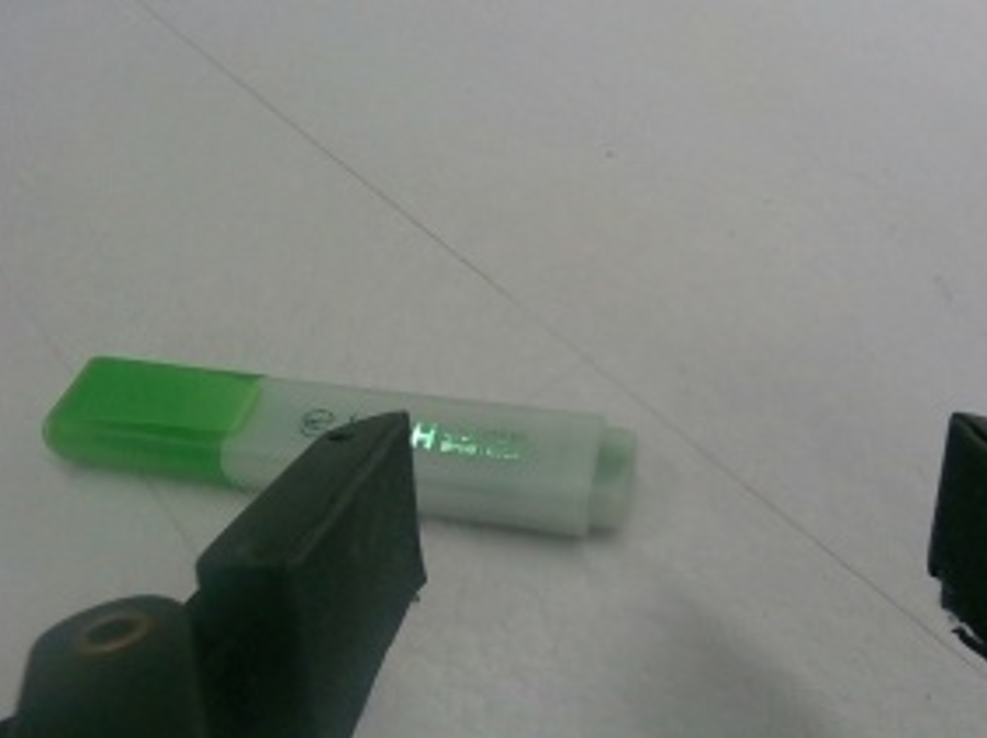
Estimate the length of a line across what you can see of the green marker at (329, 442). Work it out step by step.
True size ≈ 12.0 cm
Edge pixels: (59, 409), (628, 480)
Size in the image = √((628 - 59)² + (480 - 409)²) = 573 px
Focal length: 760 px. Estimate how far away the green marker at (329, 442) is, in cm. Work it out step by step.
Depth = focal length · true size / size in the image = 760 · 12.0 / 573 = 15.9 cm
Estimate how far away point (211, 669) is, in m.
0.066
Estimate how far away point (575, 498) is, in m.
0.149
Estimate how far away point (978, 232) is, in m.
0.222
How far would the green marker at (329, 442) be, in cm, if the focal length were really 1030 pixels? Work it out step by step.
Depth = focal length · true size / size in the image = 1030 · 12.0 / 573 = 21.6 cm
